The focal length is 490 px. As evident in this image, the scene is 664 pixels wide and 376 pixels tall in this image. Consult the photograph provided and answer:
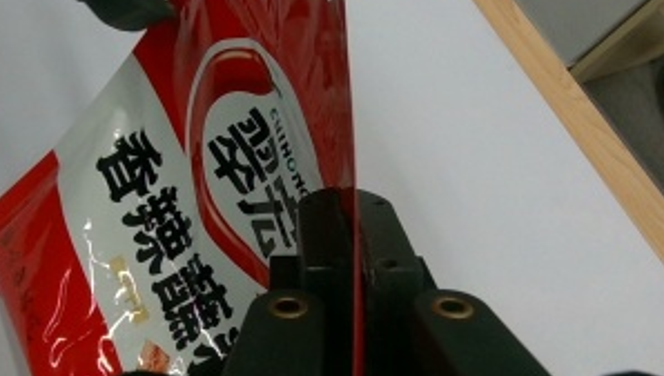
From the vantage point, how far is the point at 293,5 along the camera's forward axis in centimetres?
10.5

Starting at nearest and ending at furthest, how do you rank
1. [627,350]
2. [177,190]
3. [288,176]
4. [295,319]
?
[295,319] → [288,176] → [177,190] → [627,350]

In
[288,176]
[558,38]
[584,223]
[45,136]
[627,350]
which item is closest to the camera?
[288,176]

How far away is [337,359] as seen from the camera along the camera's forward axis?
79 mm

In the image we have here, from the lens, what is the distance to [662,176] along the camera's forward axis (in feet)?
4.851

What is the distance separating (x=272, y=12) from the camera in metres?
0.115

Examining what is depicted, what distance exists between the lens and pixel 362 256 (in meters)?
0.084

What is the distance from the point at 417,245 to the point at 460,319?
233 millimetres

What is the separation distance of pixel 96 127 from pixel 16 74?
112mm

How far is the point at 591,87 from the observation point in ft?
5.145

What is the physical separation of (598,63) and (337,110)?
1591 mm

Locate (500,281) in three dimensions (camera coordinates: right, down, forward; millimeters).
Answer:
(104, 59, 308)

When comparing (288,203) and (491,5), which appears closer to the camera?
(288,203)

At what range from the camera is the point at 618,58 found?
151.1 cm

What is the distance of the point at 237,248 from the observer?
156mm

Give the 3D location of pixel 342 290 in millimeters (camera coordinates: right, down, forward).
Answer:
(2, 17, 79)

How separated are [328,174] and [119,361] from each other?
0.417 ft

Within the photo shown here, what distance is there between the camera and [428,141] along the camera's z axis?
34.4cm

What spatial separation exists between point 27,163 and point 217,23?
154 mm

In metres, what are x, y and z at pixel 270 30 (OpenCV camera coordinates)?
(-0.015, -0.039, 0.118)

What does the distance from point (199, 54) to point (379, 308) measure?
0.115 metres

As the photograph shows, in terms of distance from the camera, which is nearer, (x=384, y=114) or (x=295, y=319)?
(x=295, y=319)
